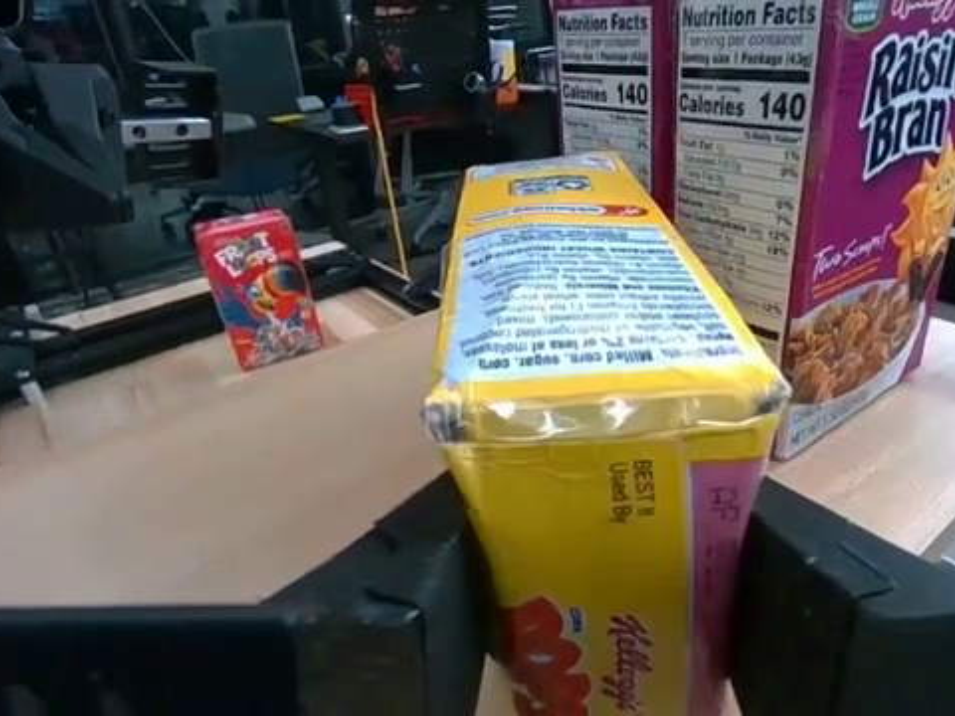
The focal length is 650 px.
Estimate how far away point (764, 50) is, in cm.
13.2
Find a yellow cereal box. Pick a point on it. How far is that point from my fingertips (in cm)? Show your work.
Where the fingertips would meet: pixel (600, 467), depth ≈ 10.9 cm
Yellow cereal box: pixel (597, 418), depth ≈ 6.7 cm
Forward = object depth - fingertip depth = 6.7 - 10.9 = -4.2 cm
Right of the fingertips ≈ -0.4 cm
Down from the fingertips ≈ -1.2 cm
Total distance = √(forward² + right² + down²) = √((-4.2)² + (-0.4)² + (-1.2)²) = 4.4 cm
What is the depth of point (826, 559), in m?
0.07
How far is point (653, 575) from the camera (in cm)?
7.5
